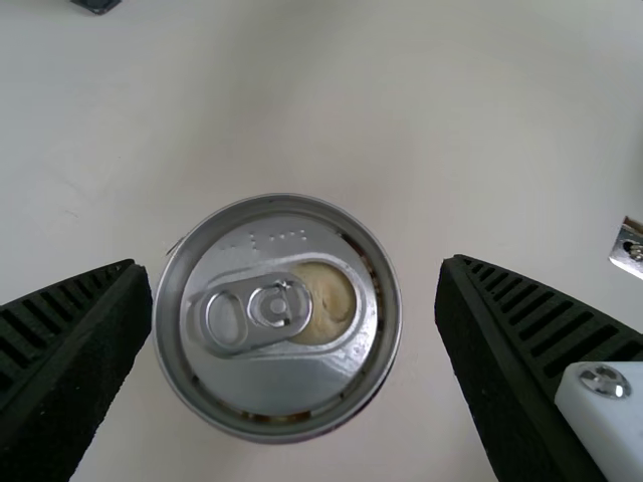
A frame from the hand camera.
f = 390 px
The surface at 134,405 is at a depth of 8.4 in.
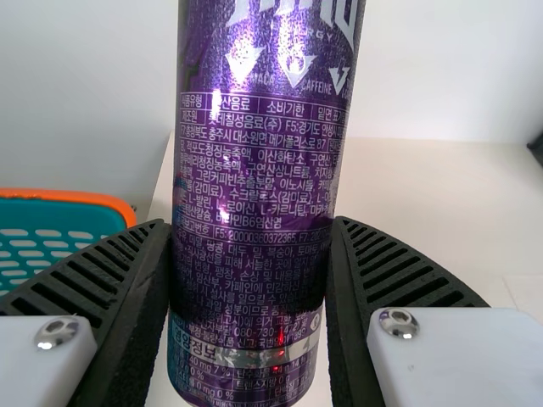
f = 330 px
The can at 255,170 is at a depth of 3.5 in.
